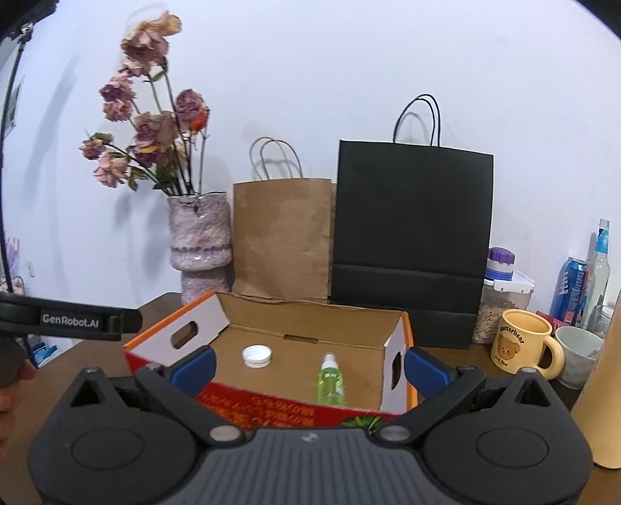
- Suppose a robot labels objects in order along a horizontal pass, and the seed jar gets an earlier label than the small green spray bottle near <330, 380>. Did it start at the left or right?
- Right.
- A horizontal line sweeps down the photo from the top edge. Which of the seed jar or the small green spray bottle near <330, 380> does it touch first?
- The seed jar.
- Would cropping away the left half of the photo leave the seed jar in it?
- Yes.
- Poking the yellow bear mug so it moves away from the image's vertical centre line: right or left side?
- Left.
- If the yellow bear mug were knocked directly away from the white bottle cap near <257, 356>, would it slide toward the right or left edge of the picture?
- Right.
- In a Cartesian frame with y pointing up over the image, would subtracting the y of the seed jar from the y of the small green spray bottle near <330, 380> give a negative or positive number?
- Negative.
